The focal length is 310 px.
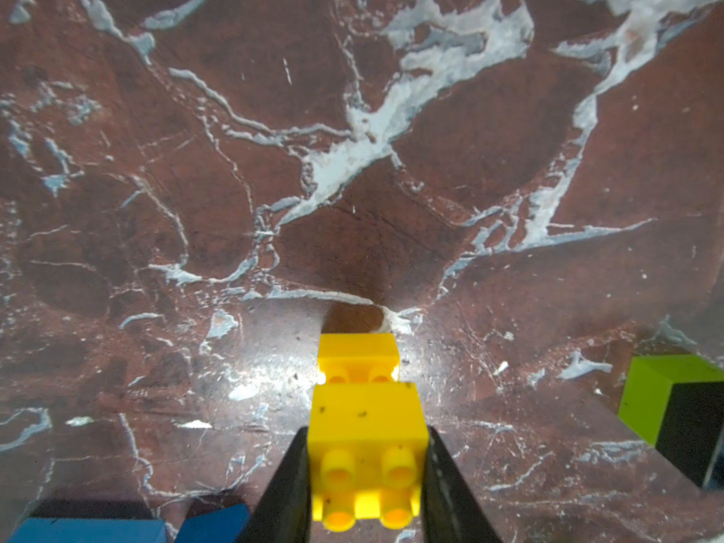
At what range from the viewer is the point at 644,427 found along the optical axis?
140 mm

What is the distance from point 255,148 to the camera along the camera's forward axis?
0.113 m

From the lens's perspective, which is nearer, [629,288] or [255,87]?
[255,87]

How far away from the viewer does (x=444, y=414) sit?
14.7cm

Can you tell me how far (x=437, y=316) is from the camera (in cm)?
13.4

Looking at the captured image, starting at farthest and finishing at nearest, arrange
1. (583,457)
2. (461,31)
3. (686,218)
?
1. (583,457)
2. (686,218)
3. (461,31)

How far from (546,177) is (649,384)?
101 mm

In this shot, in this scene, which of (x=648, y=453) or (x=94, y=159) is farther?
(x=648, y=453)

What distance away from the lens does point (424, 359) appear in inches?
5.46

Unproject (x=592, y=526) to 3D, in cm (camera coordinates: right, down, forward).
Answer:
(13.0, 13.4, 17.2)

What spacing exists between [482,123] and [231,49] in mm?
92

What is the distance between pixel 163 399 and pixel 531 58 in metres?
0.197

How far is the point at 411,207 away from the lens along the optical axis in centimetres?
12.1

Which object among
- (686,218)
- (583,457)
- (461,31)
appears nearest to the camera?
(461,31)

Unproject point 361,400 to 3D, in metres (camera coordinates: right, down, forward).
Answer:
(0.000, 0.035, 0.090)

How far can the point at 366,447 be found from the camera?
0.263ft

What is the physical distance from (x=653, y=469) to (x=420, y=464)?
172 mm

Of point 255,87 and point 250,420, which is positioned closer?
point 255,87

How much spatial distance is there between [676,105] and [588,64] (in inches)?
1.58

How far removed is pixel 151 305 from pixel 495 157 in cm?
14.8

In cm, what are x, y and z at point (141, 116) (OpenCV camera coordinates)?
(-7.8, -5.1, 10.8)

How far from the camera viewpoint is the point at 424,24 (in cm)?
10.5

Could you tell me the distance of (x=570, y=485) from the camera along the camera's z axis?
0.163 m
